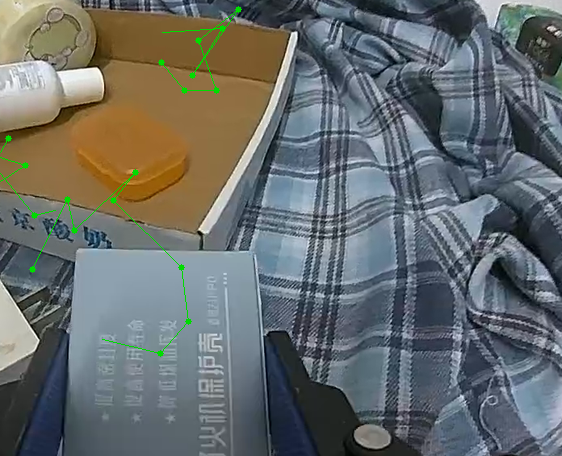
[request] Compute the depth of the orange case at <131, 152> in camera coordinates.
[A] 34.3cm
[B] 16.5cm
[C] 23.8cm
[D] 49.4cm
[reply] C
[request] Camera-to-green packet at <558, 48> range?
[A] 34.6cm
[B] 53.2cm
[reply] A
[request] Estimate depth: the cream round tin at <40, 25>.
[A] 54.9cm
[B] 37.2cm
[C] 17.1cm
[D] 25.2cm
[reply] D
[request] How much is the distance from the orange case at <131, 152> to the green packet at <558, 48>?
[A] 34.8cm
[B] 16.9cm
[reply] A
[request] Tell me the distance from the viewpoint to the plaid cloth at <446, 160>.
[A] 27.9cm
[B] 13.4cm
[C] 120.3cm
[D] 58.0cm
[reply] A
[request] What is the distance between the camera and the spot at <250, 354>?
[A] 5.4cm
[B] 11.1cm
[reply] B
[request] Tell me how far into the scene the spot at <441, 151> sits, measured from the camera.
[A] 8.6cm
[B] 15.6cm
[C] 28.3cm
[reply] C
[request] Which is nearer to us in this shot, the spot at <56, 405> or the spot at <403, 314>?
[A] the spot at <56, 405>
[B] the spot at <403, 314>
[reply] A
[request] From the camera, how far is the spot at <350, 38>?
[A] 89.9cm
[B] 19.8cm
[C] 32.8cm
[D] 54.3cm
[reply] C
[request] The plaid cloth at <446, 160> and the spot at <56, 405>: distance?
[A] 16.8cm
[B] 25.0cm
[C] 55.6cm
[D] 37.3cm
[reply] B
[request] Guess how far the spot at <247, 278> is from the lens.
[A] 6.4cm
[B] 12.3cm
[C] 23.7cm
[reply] B
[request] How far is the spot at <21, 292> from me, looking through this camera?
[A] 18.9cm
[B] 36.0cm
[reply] A
